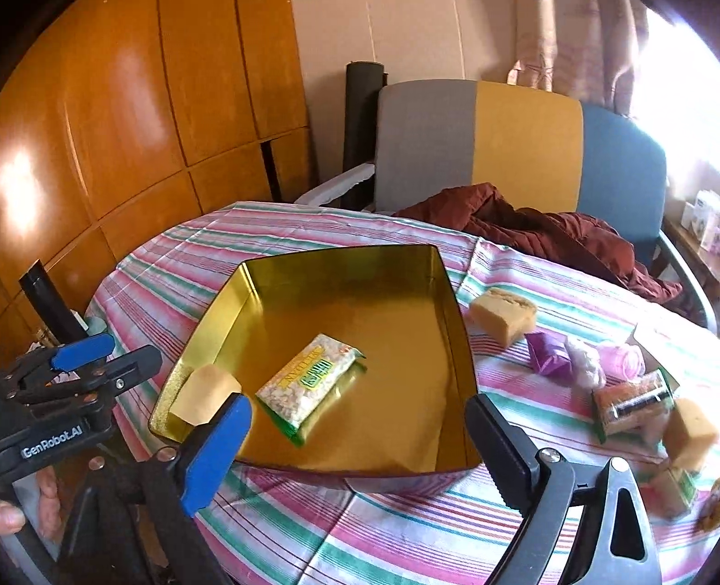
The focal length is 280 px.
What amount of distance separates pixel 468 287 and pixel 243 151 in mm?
1095

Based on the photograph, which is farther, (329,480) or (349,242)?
(349,242)

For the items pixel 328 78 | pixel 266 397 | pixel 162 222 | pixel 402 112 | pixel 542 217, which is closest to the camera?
pixel 266 397

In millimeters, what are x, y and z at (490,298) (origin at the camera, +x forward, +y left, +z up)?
(298, -149, -5)

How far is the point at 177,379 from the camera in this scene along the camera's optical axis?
230 mm

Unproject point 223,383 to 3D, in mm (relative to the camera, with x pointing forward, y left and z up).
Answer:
(231, 128, -83)

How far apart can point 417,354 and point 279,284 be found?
22.7cm

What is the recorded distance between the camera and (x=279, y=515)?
0.16 metres

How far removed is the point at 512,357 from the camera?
0.26 meters

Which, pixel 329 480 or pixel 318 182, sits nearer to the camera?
pixel 329 480

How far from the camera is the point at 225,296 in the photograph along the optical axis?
338 mm

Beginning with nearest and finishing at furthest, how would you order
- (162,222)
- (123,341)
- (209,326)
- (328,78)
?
1. (209,326)
2. (123,341)
3. (162,222)
4. (328,78)

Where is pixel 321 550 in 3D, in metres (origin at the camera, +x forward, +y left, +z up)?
(0.139, 0.028, -0.186)

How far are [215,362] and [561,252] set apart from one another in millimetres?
617

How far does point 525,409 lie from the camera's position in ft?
0.70

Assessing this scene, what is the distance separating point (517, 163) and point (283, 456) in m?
0.98

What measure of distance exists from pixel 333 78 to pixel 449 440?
1.53m

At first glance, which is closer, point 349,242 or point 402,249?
point 402,249

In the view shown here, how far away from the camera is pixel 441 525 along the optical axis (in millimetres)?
146

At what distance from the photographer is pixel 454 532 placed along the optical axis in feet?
0.46

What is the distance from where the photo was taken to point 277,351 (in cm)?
30.8

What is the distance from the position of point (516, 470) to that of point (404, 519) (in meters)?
0.15

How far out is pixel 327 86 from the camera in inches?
45.40
